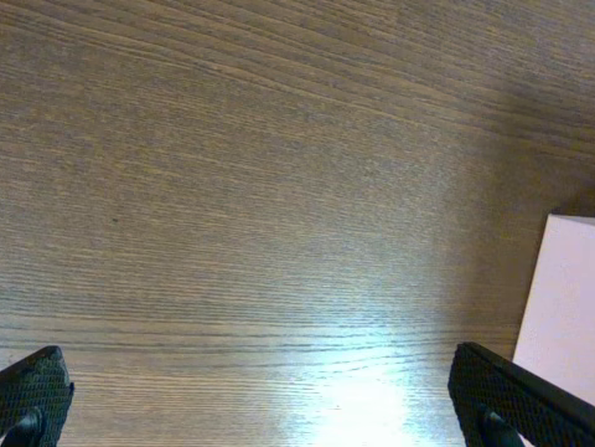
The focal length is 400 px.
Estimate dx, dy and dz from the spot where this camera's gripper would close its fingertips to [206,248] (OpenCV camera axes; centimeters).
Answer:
(-4.4, -1.9, 13.5)

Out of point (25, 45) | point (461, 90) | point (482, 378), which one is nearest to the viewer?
point (482, 378)

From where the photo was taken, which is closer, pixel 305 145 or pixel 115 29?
pixel 115 29

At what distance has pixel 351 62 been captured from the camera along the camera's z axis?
234 millimetres

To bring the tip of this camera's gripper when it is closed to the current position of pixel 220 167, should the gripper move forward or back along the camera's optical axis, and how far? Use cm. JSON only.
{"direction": "forward", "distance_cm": 12.8}

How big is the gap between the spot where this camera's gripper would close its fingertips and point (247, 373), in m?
0.172

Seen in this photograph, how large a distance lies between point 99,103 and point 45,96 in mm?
26

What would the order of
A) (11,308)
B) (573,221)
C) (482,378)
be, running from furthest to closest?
(573,221)
(11,308)
(482,378)

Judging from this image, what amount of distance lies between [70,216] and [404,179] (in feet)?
0.647

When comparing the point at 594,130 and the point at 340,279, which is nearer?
the point at 340,279

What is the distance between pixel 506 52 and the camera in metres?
0.264

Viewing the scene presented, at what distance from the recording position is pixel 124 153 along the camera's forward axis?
205 millimetres

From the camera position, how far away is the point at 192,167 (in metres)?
0.218

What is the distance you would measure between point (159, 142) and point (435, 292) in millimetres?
206

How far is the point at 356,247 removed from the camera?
0.852 ft

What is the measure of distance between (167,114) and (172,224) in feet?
0.194

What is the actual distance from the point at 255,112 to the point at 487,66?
0.152 m

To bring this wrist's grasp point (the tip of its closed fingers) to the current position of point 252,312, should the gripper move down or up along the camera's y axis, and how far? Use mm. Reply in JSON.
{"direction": "down", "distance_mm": 21}

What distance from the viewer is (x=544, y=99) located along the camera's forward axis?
281 mm

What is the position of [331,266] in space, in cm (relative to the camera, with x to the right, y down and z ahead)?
(2.1, 2.7, 25.7)

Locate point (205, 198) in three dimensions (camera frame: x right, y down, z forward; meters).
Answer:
(-0.052, -0.014, 0.223)

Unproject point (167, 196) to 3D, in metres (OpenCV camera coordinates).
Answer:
(-0.072, -0.015, 0.217)

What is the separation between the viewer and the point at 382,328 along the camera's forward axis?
27.9 cm

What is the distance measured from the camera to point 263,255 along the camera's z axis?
241mm

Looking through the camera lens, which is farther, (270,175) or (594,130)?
(594,130)

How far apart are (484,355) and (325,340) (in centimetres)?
18.7

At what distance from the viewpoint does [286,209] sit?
240 mm
